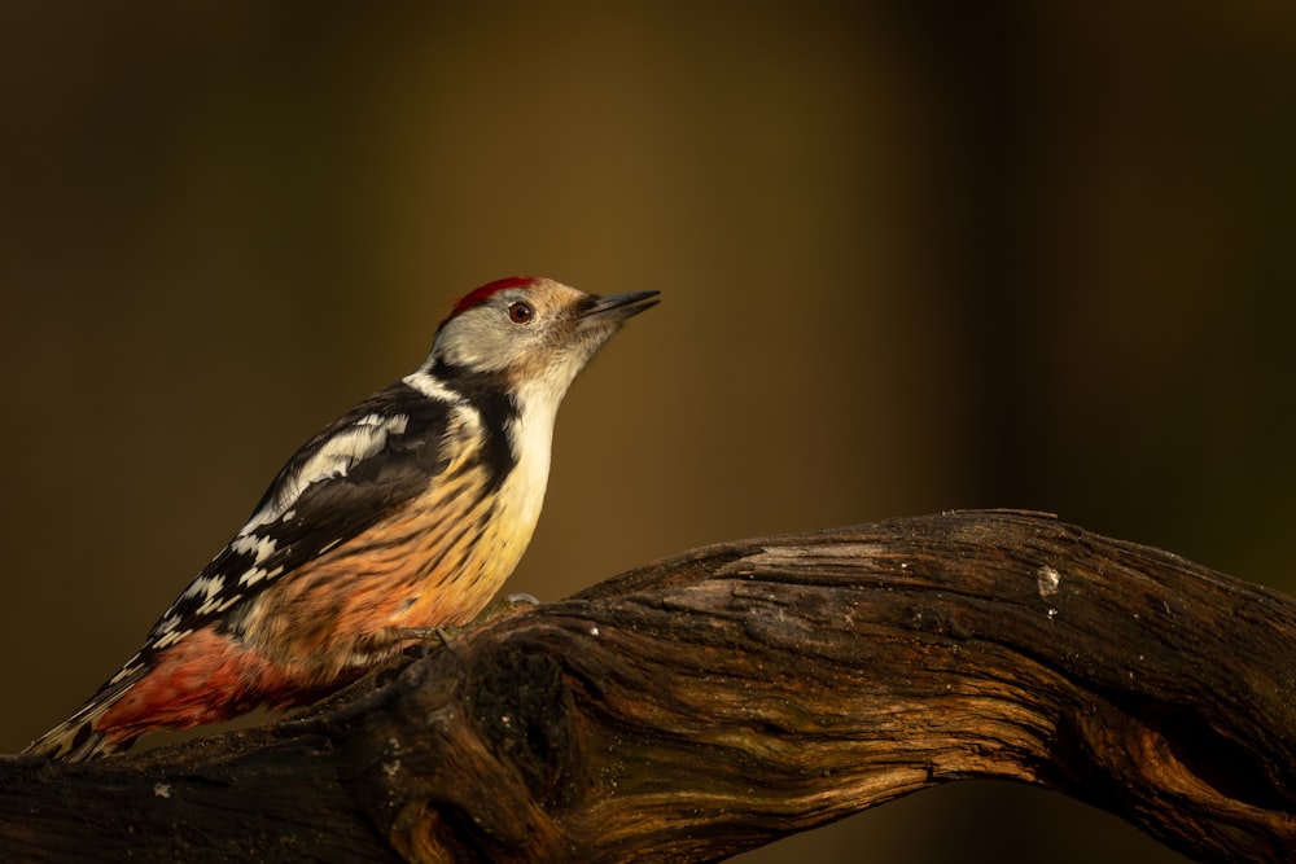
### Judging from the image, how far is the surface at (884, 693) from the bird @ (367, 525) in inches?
5.9 in.

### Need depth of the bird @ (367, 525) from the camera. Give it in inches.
19.1 in.

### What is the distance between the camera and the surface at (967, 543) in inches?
16.0 in.

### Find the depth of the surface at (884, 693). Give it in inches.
15.7 in.

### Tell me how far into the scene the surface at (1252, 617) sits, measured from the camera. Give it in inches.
15.7 in.

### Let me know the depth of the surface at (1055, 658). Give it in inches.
15.6 in.

